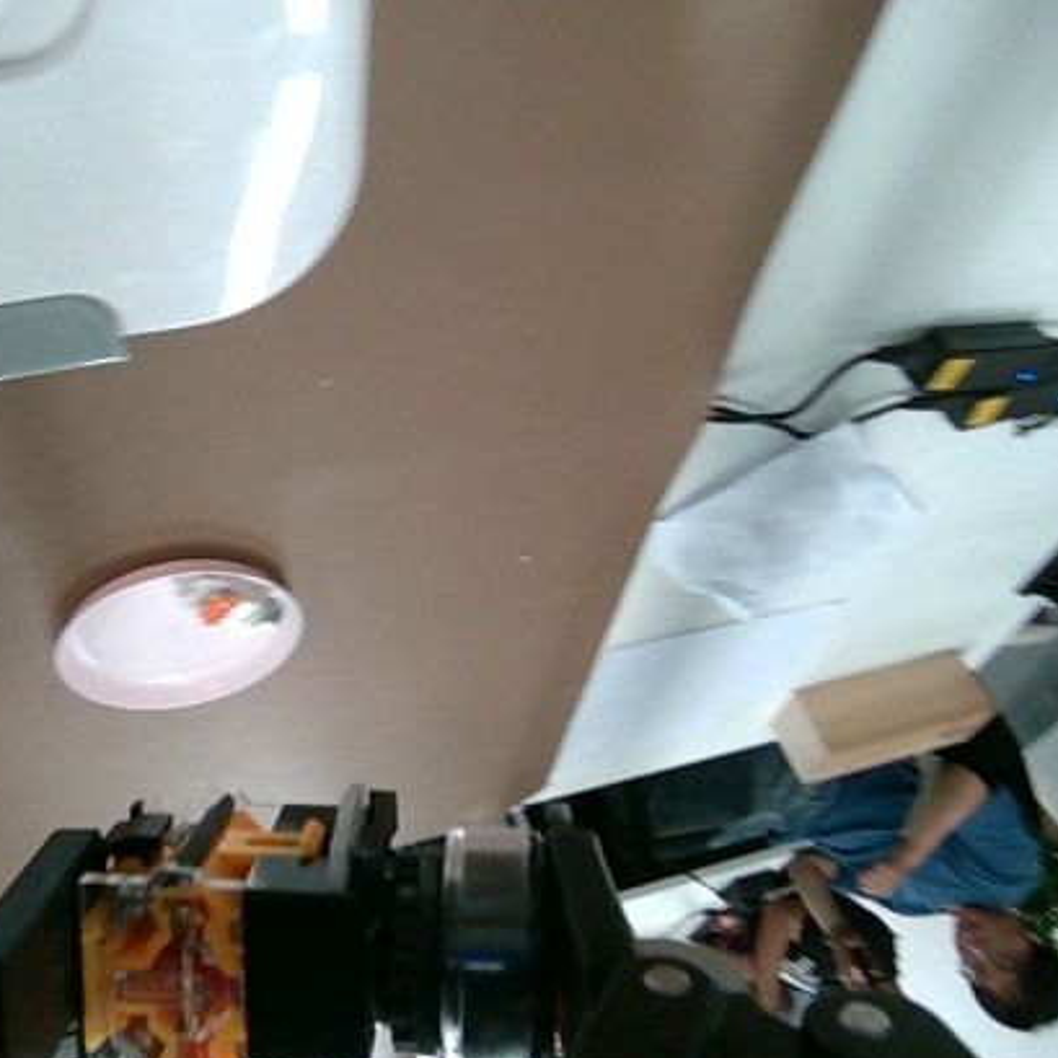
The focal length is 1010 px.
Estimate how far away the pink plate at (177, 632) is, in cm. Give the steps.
True size ≈ 18.2 cm
Edges: (60, 633), (301, 633)
Size in the image = 301 − 60 = 241 px
Distance = focal length × true size ÷ size in the image = 1010 × 18.2 ÷ 241 = 76.3 cm
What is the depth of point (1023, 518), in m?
1.06
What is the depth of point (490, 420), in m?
0.67
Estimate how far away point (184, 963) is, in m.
0.14
